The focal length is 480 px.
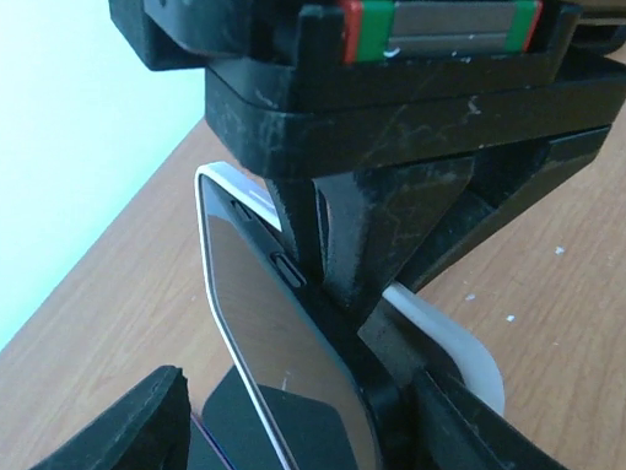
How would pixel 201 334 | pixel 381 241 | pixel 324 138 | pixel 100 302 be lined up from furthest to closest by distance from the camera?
pixel 100 302 → pixel 201 334 → pixel 381 241 → pixel 324 138

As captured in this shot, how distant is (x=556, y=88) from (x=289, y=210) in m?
0.066

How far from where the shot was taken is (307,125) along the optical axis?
52mm

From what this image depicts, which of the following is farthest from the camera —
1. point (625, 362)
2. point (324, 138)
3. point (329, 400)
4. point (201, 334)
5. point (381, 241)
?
point (201, 334)

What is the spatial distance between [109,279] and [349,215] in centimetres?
44.3

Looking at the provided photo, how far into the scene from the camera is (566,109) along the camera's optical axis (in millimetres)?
74

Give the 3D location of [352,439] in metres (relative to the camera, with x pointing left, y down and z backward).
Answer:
(-0.008, 0.040, -0.095)

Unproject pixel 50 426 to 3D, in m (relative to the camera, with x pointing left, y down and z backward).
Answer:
(0.209, 0.152, -0.375)

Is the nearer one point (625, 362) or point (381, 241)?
point (381, 241)

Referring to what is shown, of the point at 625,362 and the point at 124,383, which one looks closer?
the point at 625,362

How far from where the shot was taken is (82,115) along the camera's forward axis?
0.498 m

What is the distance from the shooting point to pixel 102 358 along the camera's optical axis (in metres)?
0.391

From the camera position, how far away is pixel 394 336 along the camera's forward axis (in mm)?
107

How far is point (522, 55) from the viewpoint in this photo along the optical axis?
6.2cm

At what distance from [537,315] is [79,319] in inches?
15.67

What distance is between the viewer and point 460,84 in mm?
59

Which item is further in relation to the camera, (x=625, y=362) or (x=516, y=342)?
(x=516, y=342)

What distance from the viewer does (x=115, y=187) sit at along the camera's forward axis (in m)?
0.542

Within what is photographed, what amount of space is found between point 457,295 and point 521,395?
60 mm

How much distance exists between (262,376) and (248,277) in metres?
0.036

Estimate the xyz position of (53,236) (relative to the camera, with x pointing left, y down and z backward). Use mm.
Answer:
(284, 1, -510)

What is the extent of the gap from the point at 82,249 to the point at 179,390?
0.514 m

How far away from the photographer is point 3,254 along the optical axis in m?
0.483
